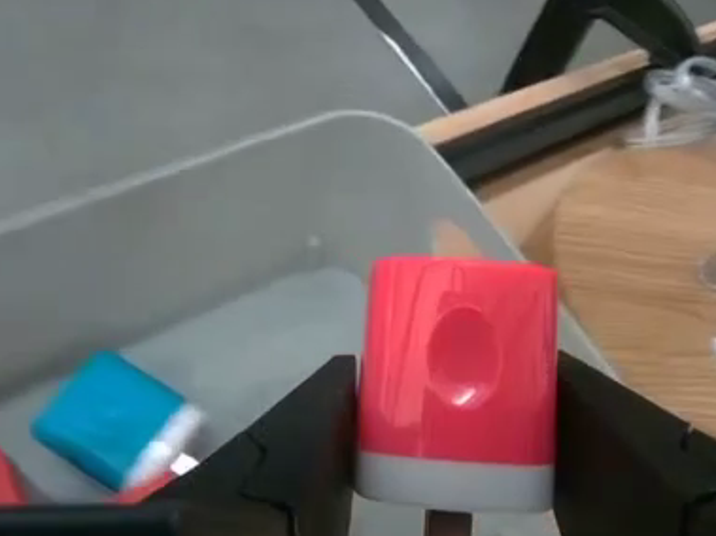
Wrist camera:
<question>Compare the depth of the spot at pixel 325,153 and the red block located at 456,378; which is closer to the camera? Reply in plain English.</question>
<answer>The red block located at 456,378, by the look of it.</answer>
<question>I'm wondering how far the spot at pixel 91,389 is from the red block located at 456,378. Reply in plain English.</question>
<answer>My estimate is 0.14 m.</answer>
<question>how far is it the spot at pixel 242,74 to the spot at pixel 325,153
Reply in plain English.</question>
<answer>The distance is about 1.27 m.</answer>
<question>Find the distance between the spot at pixel 242,74 and the camera. Reply in plain English.</question>
<answer>The camera is 1.39 m from the spot at pixel 242,74.</answer>
<question>Where along the depth axis is the spot at pixel 526,465, counting from the camera? Reply in plain English.</question>
<answer>0.09 m from the camera.</answer>
<question>distance from camera to the spot at pixel 305,167? Reply in plain English.</question>
<answer>It's about 0.21 m away.</answer>
<question>Can you tell how far the spot at pixel 667,378 is from the camera? Reply in plain English.</question>
<answer>That's 0.23 m.</answer>
